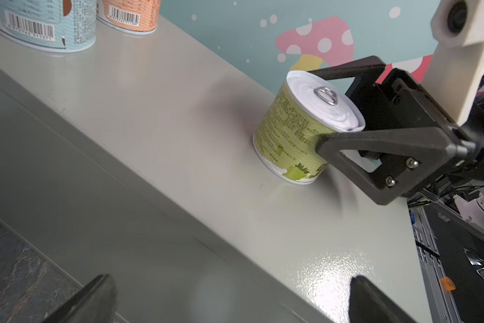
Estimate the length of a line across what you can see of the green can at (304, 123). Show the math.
Physical size ≈ 8.3 cm
Opposite edges: (267, 166), (334, 90)
Size in the image = √((334 − 267)² + (166 − 90)²) = 101 px
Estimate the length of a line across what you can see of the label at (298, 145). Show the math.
Physical size ≈ 6.7 cm
Opposite edges: (266, 113), (323, 170)
Size in the image = √((323 − 266)² + (170 − 113)²) = 81 px
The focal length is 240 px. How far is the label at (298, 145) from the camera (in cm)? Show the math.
Distance from the camera = focal length × physical size ÷ size in the image = 240 × 6.7 ÷ 81 = 19.9 cm
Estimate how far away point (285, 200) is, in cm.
19.3
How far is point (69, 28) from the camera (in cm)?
18.7
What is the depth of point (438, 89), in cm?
18.3
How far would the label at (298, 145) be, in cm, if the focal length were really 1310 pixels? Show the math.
Distance from the camera = focal length × physical size ÷ size in the image = 1310 × 6.7 ÷ 81 = 108.4 cm
